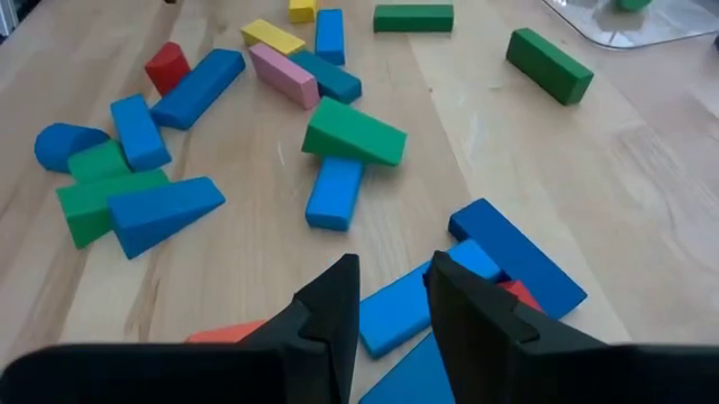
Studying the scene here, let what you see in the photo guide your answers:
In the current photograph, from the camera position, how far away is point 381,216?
8.69 inches

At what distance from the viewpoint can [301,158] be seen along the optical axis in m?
0.254

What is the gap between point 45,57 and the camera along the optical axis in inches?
14.27

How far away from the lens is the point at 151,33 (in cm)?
38.0

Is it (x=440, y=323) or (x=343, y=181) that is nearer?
(x=440, y=323)

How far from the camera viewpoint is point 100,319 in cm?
19.1

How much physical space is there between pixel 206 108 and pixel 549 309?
27.8cm

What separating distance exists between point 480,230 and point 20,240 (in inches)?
11.00

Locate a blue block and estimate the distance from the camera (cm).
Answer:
[335, 191], 21.6 cm

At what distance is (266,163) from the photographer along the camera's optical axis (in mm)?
254

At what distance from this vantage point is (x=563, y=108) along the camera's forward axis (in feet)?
0.881

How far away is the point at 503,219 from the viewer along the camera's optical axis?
0.197 meters

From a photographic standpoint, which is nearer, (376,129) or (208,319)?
(208,319)

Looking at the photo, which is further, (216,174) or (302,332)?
(216,174)

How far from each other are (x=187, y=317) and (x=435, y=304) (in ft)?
0.489

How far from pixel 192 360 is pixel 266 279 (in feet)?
0.563

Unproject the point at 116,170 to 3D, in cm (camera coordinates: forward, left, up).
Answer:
(24.1, 16.4, 2.3)

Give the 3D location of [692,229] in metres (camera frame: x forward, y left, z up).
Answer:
(0.202, -0.186, -0.014)
